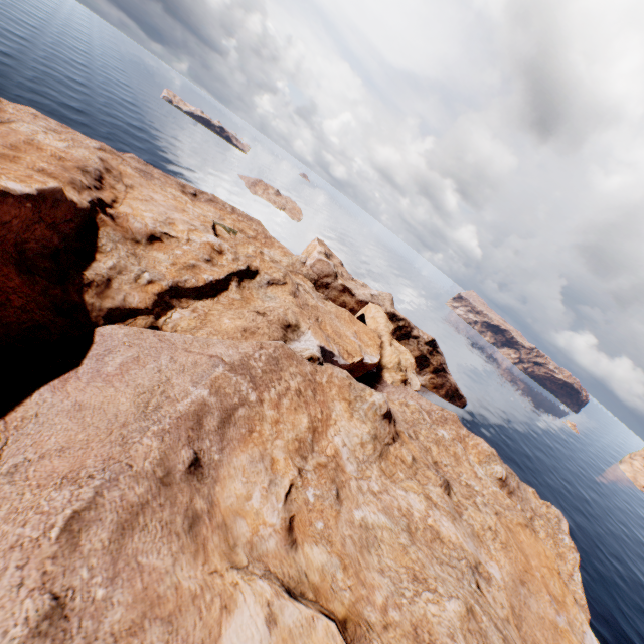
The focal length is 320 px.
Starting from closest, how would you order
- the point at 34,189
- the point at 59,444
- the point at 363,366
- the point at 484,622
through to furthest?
the point at 59,444 → the point at 484,622 → the point at 34,189 → the point at 363,366

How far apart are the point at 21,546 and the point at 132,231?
2751cm

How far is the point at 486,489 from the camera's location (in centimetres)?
3347

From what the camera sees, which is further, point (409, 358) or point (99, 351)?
point (409, 358)

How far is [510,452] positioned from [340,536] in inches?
2952

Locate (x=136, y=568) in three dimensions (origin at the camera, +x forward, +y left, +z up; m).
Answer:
(11.54, 6.65, -8.82)

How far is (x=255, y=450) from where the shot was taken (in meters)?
19.3

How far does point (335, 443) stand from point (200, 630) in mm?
14725

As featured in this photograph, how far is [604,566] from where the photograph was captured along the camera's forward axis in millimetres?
61156

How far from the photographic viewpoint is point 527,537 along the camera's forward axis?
93.5ft

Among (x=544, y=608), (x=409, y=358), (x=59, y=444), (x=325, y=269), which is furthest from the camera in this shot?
(x=325, y=269)

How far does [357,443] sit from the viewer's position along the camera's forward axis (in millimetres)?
26859

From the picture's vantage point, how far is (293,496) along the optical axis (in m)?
19.0

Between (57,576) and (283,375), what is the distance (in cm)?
1680

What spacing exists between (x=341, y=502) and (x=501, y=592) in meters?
13.1

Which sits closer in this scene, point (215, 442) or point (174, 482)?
point (174, 482)

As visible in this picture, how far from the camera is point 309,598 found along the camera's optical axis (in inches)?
600

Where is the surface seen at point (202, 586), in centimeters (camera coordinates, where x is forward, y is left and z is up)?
(1231, 456, -1010)

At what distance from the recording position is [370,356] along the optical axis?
4712 centimetres

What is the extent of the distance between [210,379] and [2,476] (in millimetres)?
9620

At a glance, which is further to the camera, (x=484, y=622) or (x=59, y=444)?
(x=484, y=622)

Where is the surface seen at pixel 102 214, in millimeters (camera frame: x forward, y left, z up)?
(28031, 19140, 9329)

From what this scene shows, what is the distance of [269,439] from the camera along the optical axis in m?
20.6
